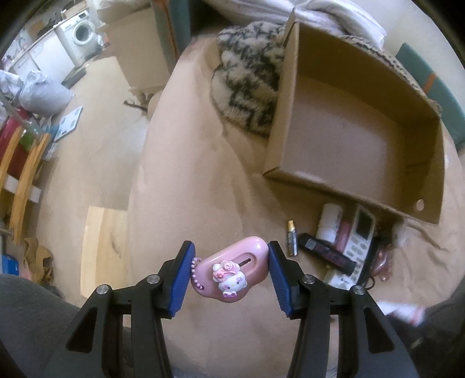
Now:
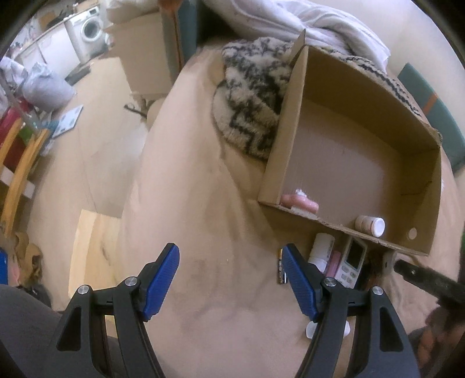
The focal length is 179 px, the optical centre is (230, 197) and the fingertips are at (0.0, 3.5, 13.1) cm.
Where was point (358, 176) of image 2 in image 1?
[361, 147]
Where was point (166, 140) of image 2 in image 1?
[167, 123]
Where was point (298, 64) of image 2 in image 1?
[291, 41]
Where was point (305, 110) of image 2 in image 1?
[303, 85]
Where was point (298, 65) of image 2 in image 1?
[290, 42]
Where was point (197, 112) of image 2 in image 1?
[197, 96]
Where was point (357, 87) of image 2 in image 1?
[353, 62]
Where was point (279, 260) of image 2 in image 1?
[288, 233]
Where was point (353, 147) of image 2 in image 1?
[354, 121]
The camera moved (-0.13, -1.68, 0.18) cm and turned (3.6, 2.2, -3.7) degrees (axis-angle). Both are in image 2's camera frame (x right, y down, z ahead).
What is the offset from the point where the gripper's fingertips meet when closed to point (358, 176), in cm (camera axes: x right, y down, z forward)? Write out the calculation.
In image 1: (361, 147)
Lens distortion: too large to triangulate
Depth by eye ~ 22.8 cm
Right of the camera ~ 20.1 cm
Down from the camera ~ -3.4 cm
From the fingertips = (right, down, depth) - fingertips = (20.1, -3.4, 22.8) - (0.0, 3.5, 13.1) = (20.1, -6.9, 9.7) cm
Between the fingers? no
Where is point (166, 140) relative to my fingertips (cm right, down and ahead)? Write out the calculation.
In image 1: (167, 123)
Lens distortion: too large to triangulate
Depth by eye ~ 25.2 cm
Right of the camera ~ -9.9 cm
Down from the camera ~ -8.9 cm
From the fingertips = (right, down, depth) - fingertips = (-9.9, -8.9, 25.2) - (0.0, 3.5, 13.1) = (-9.9, -12.4, 12.1) cm
Between the fingers? no
